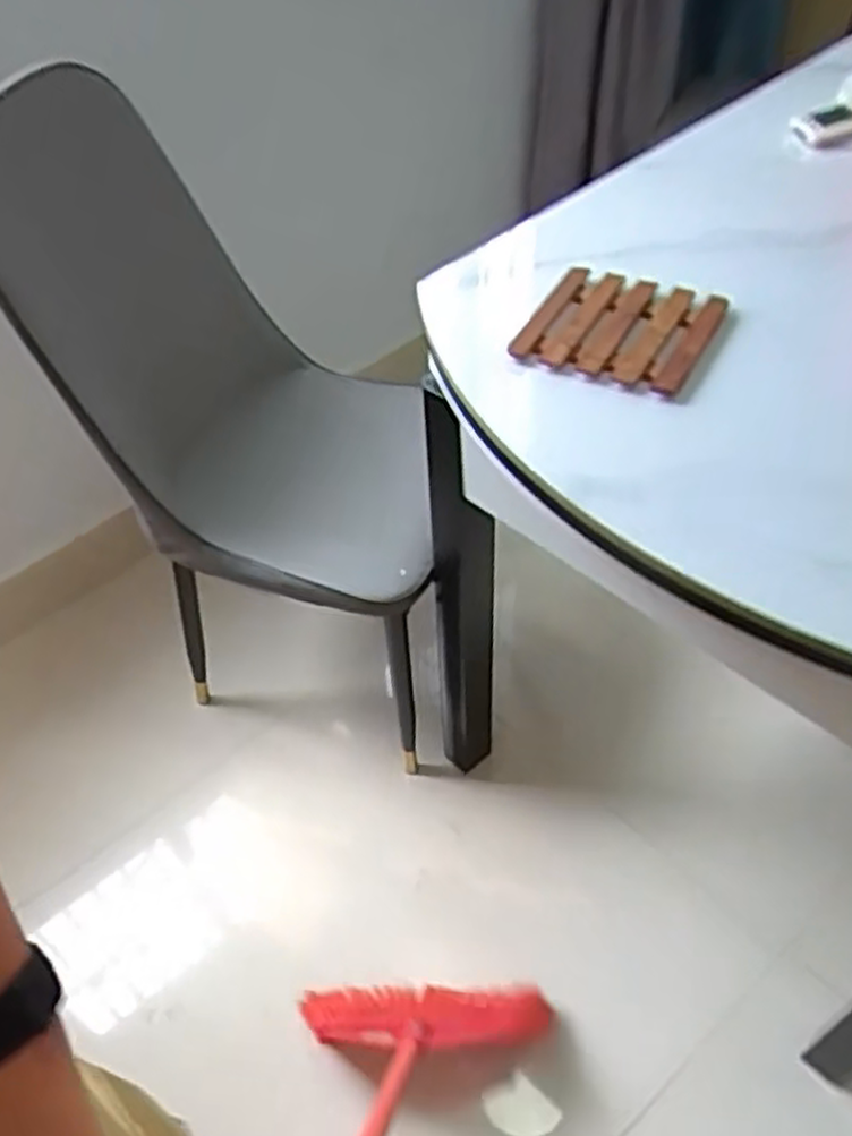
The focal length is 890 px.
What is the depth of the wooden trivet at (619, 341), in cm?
77.5
